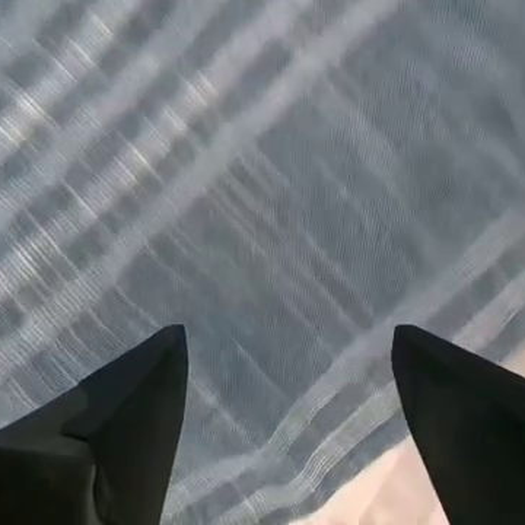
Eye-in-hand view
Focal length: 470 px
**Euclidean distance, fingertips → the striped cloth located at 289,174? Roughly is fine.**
about 6 cm

